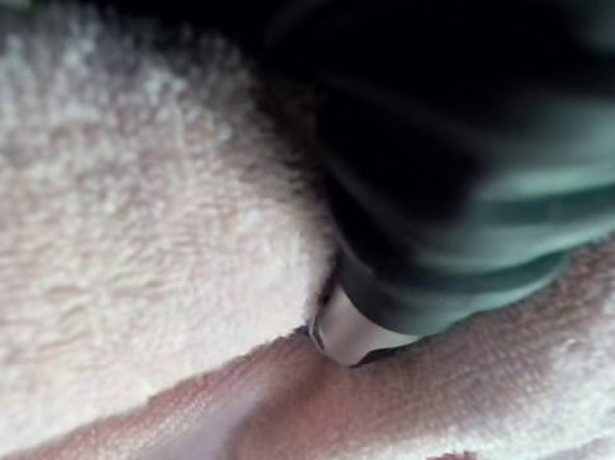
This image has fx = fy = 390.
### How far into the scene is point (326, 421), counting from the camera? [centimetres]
Roughly 8.7 cm

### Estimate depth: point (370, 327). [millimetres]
Roughly 74 mm

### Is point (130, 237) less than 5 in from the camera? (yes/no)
Yes

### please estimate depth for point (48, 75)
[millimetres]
Roughly 62 mm

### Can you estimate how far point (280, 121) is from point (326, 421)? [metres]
Roughly 0.068 m

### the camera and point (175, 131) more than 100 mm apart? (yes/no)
No

